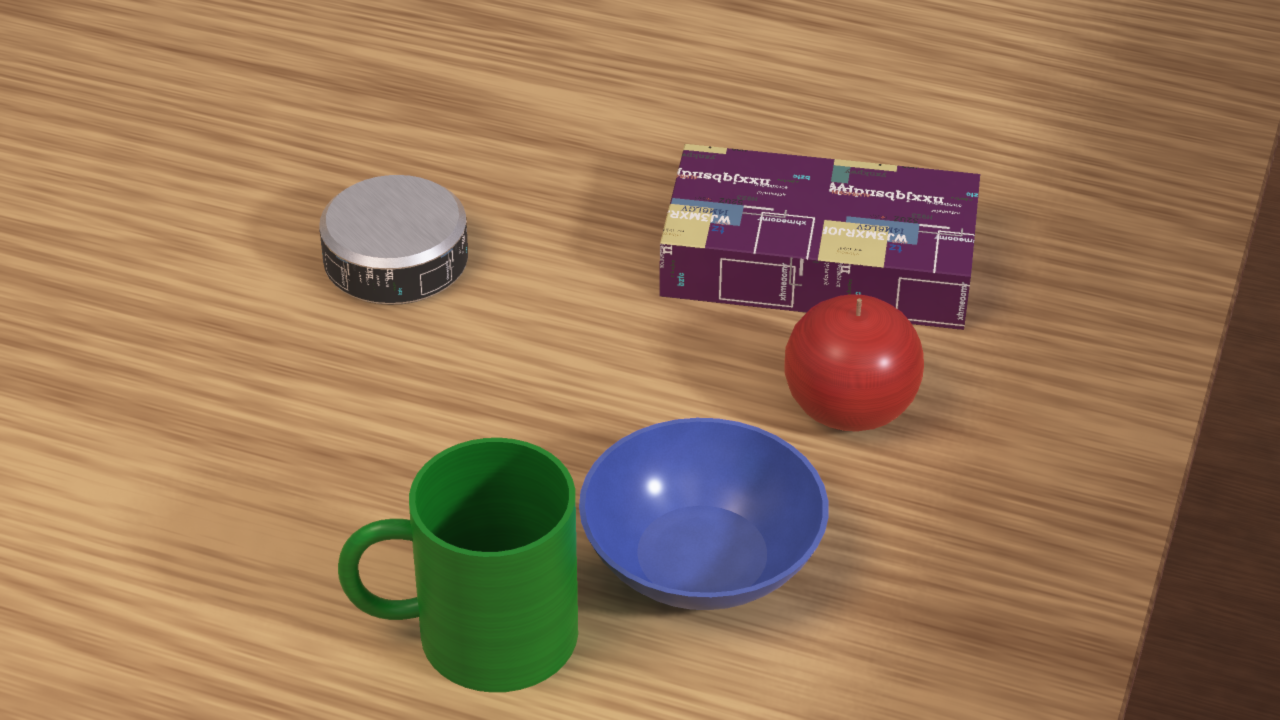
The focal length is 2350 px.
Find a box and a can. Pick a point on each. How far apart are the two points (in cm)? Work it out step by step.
Box: at (819, 233), depth ~ 134.4 cm
Can: at (394, 239), depth ~ 134.8 cm
Difference across the image ~ 24.3 cm
Depth difference = 134.8 - 134.4 = 0.4 cm
Straight-line distance = sqrt(difference across the image**2 + depth difference**2) = sqrt(24.3**2 + 0.4**2) = 24.3 cm
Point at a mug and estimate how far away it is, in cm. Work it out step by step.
Position in the image: (477, 594)
Edges: (421, 636), (573, 484)
Span in the image = sqrt((573 - 421)**2 + (636 - 484)**2) = 215 px
Physical span ~ 10.9 cm
Depth = focal length * physical span / span in the image = 2350 * 10.9 / 215 = 119.1 cm
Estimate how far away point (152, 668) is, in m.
1.157
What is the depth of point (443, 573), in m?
1.099
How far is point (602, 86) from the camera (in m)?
1.519
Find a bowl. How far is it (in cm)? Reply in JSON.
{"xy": [703, 512], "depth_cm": 123.2}
